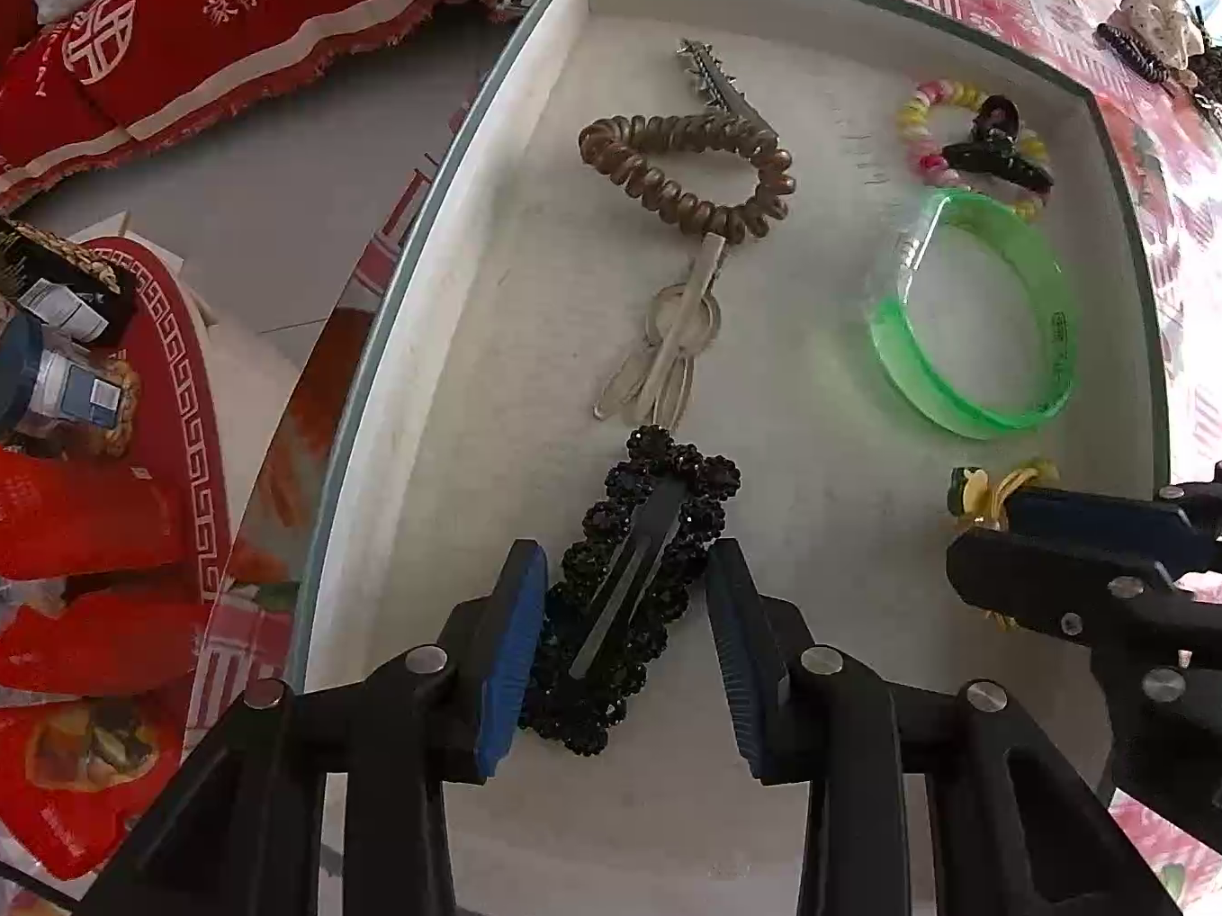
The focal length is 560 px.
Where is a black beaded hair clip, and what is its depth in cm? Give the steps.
Pixel: (624, 583)
Edges: (561, 563), (677, 618)
Size in the image = sqrt((677 - 561)^2 + (618 - 563)^2) = 128 px
Real size: about 2.9 cm
Distance = focal length * real size / size in the image = 560 * 2.9 / 128 = 12.7 cm
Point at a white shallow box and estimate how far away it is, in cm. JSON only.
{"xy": [469, 444], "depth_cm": 13.8}
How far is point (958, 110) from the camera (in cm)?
16.1
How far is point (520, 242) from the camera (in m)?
0.152
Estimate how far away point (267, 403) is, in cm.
46.5
